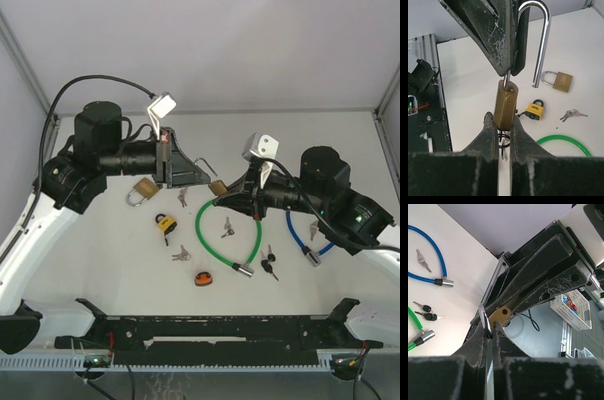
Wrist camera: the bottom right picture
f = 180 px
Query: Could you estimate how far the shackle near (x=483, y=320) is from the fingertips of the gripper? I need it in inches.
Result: 0.6
